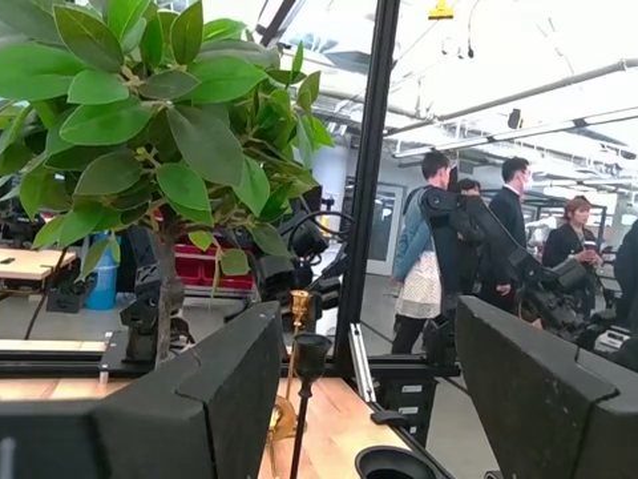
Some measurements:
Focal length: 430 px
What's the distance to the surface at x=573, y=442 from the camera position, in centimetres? 6.1 centimetres.
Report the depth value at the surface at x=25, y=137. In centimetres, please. 24.1 centimetres.
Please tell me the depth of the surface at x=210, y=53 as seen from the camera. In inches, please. 8.8 inches.
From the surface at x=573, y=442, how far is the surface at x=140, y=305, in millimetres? 726 millimetres.
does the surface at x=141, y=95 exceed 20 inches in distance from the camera No.
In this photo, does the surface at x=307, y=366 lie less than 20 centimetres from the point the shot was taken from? No.
